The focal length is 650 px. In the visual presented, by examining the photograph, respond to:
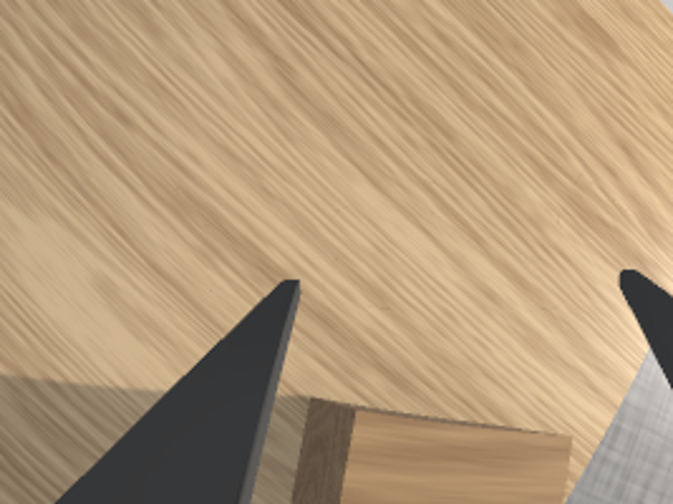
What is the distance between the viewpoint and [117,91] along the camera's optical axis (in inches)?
7.52

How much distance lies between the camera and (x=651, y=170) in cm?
24.9

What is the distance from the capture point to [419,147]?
21.9 cm

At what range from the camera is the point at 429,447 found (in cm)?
15.8

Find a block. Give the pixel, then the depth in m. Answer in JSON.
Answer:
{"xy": [429, 482], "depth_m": 0.156}

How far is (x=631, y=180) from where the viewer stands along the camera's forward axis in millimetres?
245

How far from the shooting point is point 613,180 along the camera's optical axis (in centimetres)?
24.2

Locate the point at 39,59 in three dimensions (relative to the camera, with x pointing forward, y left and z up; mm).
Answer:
(184, 96, 56)

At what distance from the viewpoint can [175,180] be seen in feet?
0.634

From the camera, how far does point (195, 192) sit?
195 millimetres
